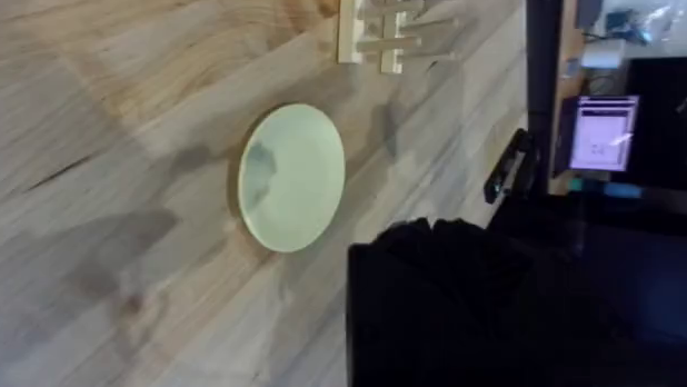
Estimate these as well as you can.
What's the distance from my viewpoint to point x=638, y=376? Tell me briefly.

11.1 cm, roughly.

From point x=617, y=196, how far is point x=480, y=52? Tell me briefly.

My estimate is 190.8 cm.

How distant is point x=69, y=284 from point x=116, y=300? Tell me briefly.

I'd say 2.7 cm.

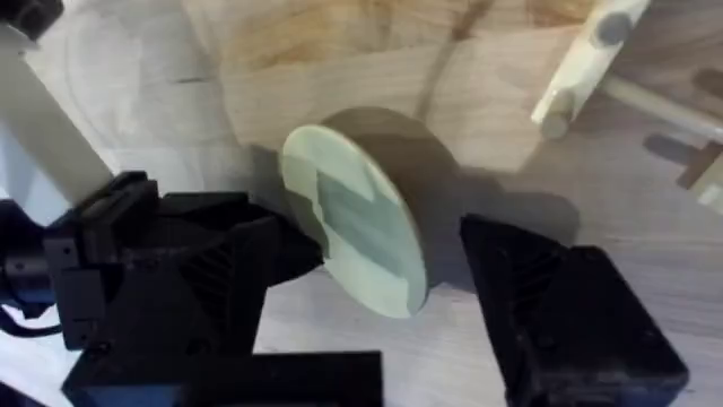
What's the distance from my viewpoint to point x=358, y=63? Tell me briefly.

21.7 cm, roughly.

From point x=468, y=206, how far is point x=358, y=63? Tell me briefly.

My estimate is 9.4 cm.

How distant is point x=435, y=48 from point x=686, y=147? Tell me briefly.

I'd say 11.2 cm.

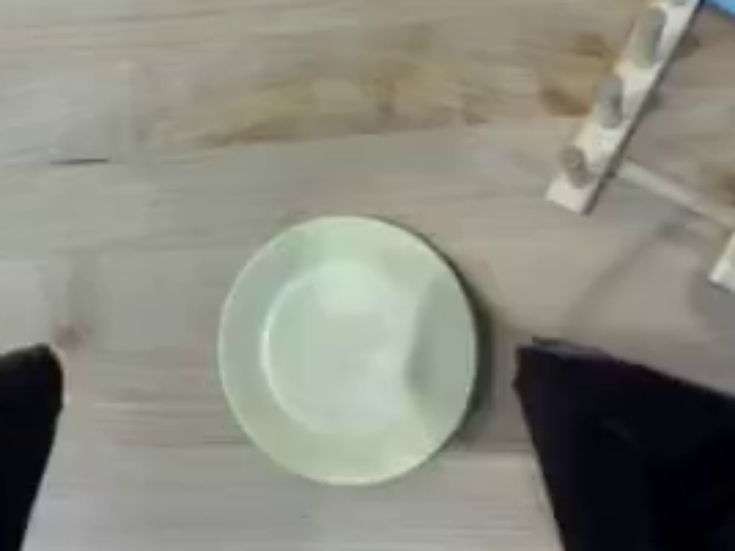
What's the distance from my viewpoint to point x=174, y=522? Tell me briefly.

45.6 cm, roughly.

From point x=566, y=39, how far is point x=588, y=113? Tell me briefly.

My estimate is 3.2 cm.

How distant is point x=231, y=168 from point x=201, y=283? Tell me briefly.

I'd say 5.4 cm.

